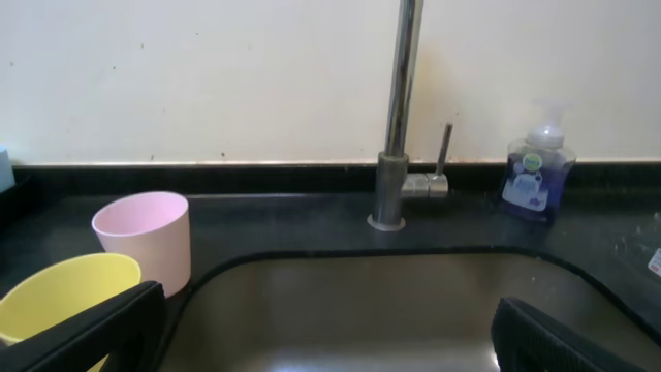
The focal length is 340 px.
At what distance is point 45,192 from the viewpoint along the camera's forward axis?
44.3cm

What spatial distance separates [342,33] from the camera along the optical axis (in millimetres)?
419

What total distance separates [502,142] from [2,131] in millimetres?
674

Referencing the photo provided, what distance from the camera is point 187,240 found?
30.0 cm

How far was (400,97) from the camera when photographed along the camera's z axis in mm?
361

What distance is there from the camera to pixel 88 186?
0.449m

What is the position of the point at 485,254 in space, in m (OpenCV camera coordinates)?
(0.168, 0.070, 0.366)

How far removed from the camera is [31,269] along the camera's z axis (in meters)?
0.335

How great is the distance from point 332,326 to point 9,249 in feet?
1.167

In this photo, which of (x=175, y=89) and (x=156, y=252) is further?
(x=175, y=89)

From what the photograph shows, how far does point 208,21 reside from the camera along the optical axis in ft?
1.318

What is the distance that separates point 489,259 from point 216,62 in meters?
0.397

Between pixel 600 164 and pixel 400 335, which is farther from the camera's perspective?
pixel 600 164

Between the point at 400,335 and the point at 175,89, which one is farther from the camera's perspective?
the point at 175,89

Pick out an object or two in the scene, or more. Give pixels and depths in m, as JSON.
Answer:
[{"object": "pink cup", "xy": [144, 238], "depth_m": 0.262}, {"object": "blue soap bottle", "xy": [537, 169], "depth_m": 0.414}, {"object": "tap", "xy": [398, 114], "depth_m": 0.368}]

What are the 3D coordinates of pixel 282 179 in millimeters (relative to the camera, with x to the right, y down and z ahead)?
(-68, -16, 471)

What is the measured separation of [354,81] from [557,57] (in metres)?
0.273

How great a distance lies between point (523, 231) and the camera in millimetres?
395
